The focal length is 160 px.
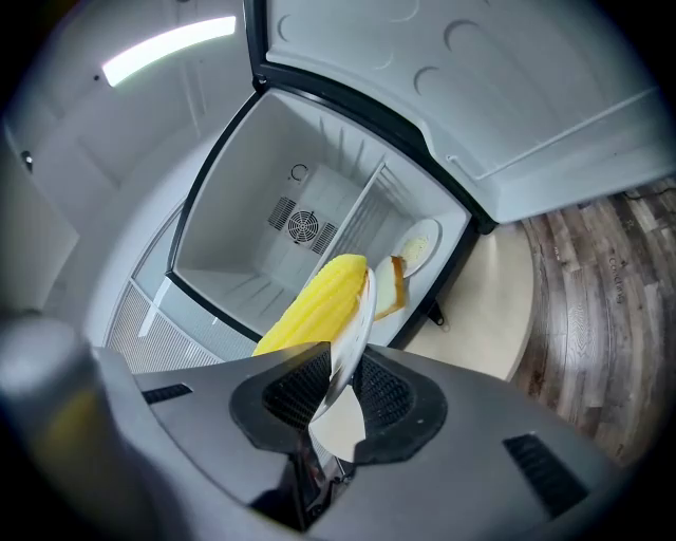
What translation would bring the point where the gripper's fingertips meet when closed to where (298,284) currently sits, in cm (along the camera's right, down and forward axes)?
(-10.9, -0.1, 33.4)

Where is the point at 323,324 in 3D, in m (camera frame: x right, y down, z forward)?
(-0.013, 0.047, 0.122)

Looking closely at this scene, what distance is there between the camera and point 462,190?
0.599 ft

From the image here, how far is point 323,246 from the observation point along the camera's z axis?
0.424 metres

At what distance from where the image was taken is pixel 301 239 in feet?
1.354

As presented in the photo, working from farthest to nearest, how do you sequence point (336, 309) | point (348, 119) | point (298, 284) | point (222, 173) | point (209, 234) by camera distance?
point (298, 284)
point (209, 234)
point (222, 173)
point (348, 119)
point (336, 309)

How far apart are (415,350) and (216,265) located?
44.1cm

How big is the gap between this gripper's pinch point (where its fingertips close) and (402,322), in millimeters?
192

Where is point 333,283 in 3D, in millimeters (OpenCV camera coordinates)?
(-5, 13, 123)

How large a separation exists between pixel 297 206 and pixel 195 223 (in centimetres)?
24.5

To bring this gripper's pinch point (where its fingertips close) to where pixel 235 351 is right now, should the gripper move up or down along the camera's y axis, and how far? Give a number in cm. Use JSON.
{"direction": "down", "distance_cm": 59.2}

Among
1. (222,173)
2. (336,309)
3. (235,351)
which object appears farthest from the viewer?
(235,351)

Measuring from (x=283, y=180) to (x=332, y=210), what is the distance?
0.517 feet

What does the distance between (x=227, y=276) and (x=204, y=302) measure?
0.092 meters

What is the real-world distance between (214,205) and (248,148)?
120mm

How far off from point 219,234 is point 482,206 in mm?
439

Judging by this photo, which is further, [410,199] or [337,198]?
[337,198]

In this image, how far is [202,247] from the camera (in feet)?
0.839

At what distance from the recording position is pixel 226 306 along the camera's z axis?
23.8cm

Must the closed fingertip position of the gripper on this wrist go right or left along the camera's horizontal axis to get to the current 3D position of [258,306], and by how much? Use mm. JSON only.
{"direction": "left", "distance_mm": 154}

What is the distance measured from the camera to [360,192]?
39.6 cm

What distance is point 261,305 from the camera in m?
0.300

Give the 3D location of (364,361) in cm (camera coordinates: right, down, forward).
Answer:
(1.6, 6.0, 9.1)

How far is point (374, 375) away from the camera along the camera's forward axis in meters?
0.082

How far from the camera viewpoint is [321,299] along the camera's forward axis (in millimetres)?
122

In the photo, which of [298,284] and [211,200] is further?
[298,284]

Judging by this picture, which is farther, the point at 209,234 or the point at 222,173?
the point at 209,234
